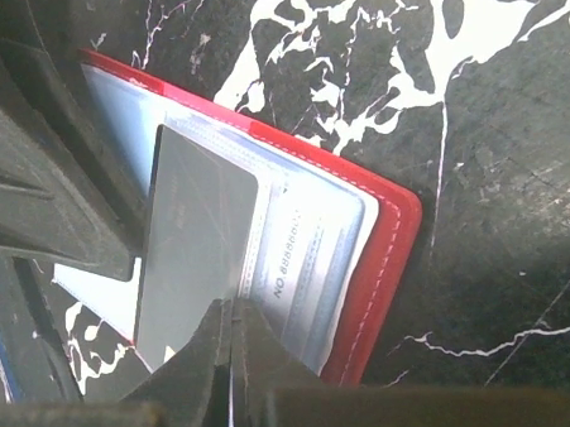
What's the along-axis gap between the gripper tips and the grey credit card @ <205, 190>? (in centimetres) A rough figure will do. 3 centimetres
